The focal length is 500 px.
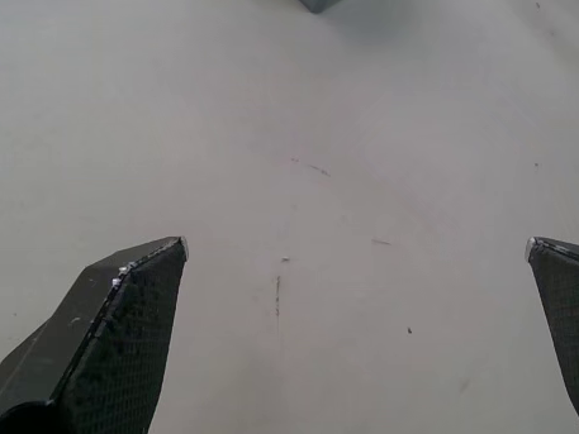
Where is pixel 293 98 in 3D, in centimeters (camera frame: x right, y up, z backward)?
(0.2, 4.7, -19.4)

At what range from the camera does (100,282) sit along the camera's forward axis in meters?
0.073

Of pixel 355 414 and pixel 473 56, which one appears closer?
pixel 355 414

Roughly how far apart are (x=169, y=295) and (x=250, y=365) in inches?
2.27

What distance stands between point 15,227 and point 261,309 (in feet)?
0.244

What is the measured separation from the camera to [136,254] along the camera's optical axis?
0.084 m

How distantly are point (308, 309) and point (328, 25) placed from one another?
128mm

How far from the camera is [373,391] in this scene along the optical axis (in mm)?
151

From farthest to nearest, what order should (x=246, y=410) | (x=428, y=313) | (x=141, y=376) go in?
(x=428, y=313)
(x=246, y=410)
(x=141, y=376)

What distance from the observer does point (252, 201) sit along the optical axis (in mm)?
170

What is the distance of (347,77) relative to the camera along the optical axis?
0.207 m

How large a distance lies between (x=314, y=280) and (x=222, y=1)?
0.405ft

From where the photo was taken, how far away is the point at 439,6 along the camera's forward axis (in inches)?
9.58

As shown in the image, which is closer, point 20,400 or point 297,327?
point 20,400

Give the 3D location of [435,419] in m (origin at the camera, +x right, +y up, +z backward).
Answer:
(0.045, -0.063, -0.152)

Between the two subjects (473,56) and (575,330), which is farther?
(473,56)

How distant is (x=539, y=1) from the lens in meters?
0.272

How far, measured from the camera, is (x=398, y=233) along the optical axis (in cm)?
18.1

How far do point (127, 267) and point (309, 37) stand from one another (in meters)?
0.162

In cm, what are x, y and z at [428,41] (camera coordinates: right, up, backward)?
(6.6, 8.3, -23.0)

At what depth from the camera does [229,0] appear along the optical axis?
0.679 feet

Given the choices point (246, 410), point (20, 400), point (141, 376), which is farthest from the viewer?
point (246, 410)
